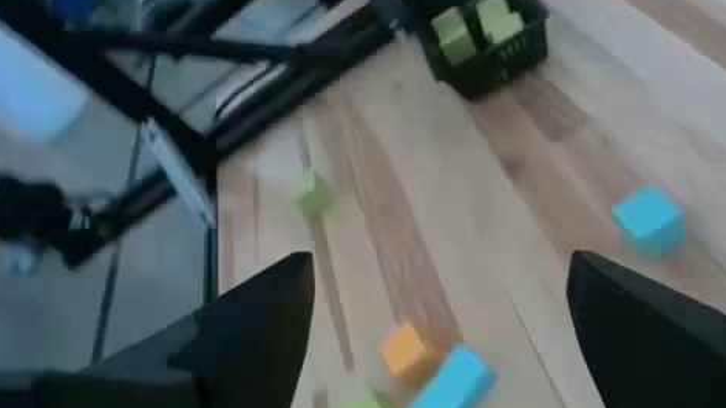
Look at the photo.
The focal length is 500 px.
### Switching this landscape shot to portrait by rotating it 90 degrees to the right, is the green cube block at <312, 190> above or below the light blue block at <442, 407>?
above

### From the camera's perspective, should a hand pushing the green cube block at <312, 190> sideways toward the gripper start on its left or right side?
left

